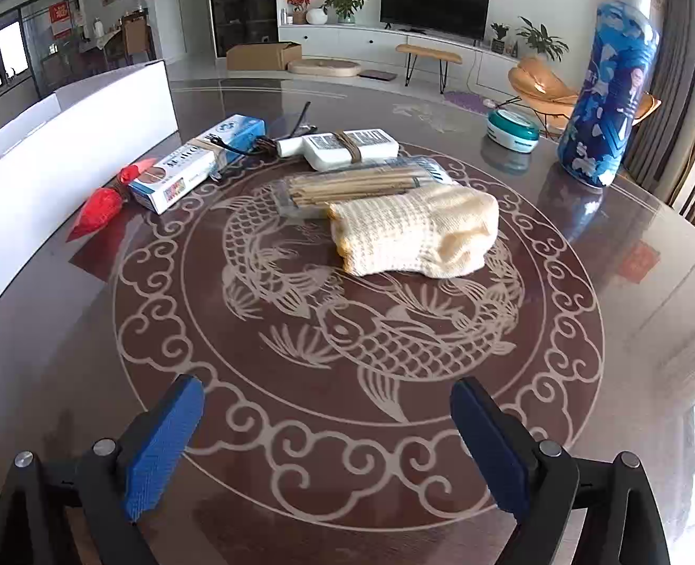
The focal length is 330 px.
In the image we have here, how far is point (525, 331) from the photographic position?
0.181 meters

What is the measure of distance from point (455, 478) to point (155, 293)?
0.665 ft

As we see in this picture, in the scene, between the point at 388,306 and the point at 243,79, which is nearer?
the point at 388,306

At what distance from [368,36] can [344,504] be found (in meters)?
2.949

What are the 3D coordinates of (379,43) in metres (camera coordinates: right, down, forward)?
(0.304, -1.975, 2.147)

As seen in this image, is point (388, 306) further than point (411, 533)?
Yes

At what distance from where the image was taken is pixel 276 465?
5.01 inches

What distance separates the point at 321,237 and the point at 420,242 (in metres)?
0.072

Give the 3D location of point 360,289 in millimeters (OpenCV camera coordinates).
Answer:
(8, 4, 195)

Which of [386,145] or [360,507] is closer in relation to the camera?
[360,507]

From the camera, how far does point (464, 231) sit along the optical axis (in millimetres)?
183

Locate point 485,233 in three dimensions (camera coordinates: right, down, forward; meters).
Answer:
(0.084, -0.030, 0.183)

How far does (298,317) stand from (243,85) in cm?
49.5

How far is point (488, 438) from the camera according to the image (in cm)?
7.9

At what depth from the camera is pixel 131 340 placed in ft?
0.527

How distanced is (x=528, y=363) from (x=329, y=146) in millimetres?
233

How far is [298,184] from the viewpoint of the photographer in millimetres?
245

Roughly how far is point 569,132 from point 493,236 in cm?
28.1

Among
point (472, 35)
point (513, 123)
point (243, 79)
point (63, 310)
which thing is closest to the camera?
point (63, 310)

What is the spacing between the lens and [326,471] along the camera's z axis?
0.418 feet

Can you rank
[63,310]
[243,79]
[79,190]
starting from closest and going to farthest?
[63,310]
[79,190]
[243,79]

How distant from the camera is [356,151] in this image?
0.890ft

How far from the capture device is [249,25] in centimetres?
239.4
